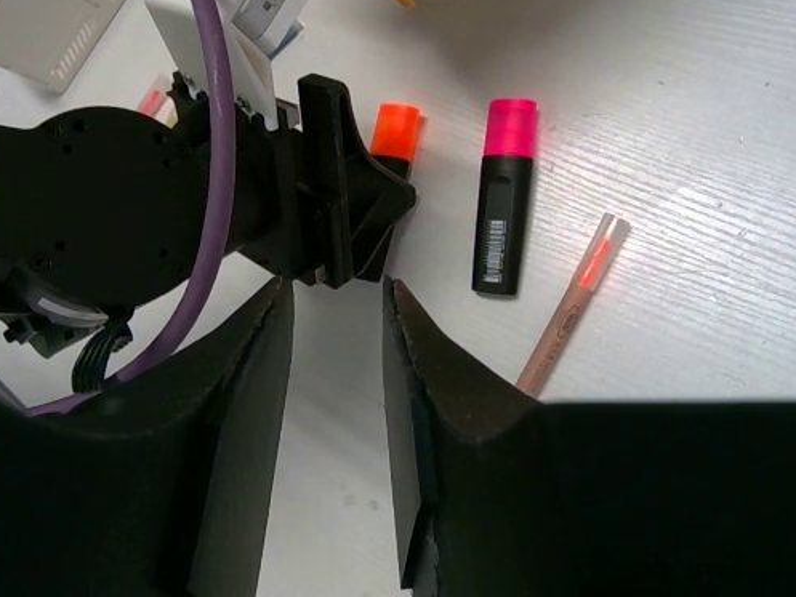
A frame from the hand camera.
- In the camera's frame, what displacement brings the barcode at x=497, y=228 to where the highlighter at x=511, y=132 is? Give left/right, up/down and forward/back.
- right 9 mm / up 51 mm / forward 4 mm
- Looking at the gripper camera image, is the highlighter at x=511, y=132 narrower than 42 mm?
- yes
